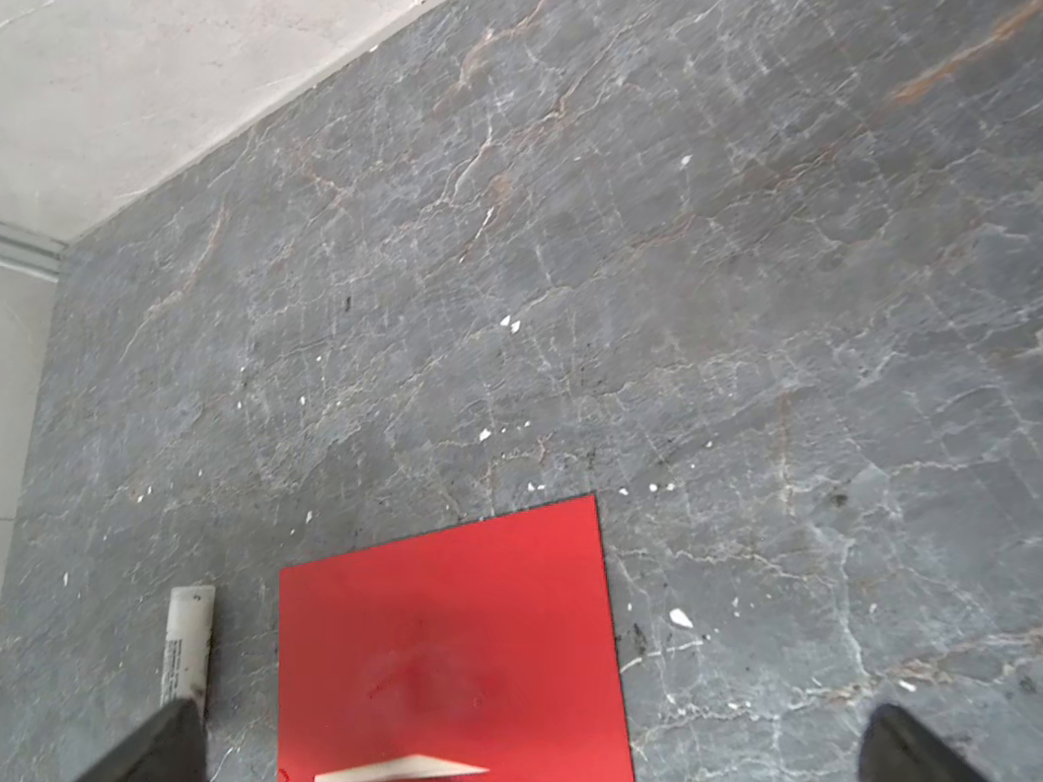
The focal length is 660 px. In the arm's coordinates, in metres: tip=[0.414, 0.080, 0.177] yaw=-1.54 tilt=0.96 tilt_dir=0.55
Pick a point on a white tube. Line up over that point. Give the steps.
White tube: pixel (189, 641)
Going straight down, the gripper lands at: (812, 648)
Gap right in the image ~ -0.364 m
Gap up in the image ~ -0.008 m
Image right, in the arm's axes = (cos(yaw), sin(yaw)) = (cos(-1.54), sin(-1.54)) = (0.031, -1.000)
Image up, in the arm's axes = (-sin(yaw), cos(yaw)) = (1.000, 0.031)
Move = gap right * image right + gap up * image up = -0.364 * (0.031, -1.000) + (-0.008) * (1.000, 0.031) = (-0.019, 0.364) m
Target = tip + move = (0.414, 0.080) + (-0.019, 0.364) = (0.395, 0.444) m
Distance to move = sqrt((-0.019)**2 + 0.364**2) = 0.364 m
Lined up before moving (within 0.02 m)? 0.364 >= 0.02, so no
